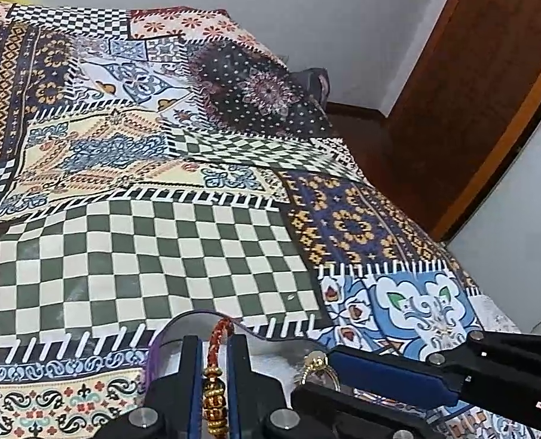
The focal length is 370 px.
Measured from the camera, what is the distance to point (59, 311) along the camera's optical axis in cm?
16.6

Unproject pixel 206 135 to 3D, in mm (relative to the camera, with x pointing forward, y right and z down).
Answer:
(476, -83, -113)

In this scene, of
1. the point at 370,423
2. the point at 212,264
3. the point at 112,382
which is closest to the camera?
the point at 370,423

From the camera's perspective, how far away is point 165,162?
0.28 metres

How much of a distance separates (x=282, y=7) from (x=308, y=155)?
1323 millimetres

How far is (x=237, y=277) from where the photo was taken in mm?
229

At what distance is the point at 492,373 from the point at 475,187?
1.17m

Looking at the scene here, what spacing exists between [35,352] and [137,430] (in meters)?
0.12

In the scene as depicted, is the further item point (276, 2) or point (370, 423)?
point (276, 2)

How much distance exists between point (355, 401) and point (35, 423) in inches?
5.73

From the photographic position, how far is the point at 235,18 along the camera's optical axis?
1.37 meters

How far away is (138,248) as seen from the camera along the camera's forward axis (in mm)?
209

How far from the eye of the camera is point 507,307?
1.01 metres

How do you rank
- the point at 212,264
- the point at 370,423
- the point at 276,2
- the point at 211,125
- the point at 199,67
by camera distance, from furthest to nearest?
the point at 276,2 > the point at 199,67 > the point at 211,125 > the point at 212,264 > the point at 370,423

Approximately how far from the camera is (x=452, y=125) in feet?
5.56

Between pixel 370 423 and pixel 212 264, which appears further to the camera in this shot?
pixel 212 264

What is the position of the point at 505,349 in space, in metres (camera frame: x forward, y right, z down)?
(0.127, 0.103, 0.051)

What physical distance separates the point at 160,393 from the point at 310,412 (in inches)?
2.56

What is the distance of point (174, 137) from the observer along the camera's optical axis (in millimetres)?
393

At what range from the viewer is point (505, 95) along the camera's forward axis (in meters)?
1.41

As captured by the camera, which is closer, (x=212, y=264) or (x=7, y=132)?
(x=212, y=264)

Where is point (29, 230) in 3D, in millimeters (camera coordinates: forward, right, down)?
(189, -146, 4)

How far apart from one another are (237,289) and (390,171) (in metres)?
1.86
